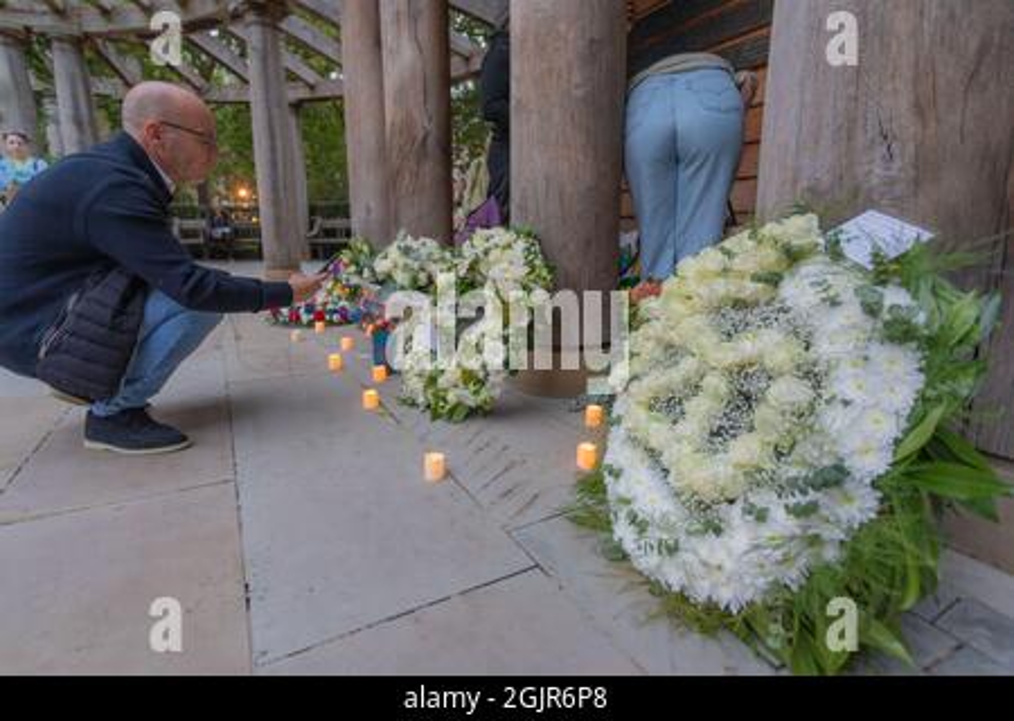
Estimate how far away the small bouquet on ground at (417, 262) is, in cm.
267.3
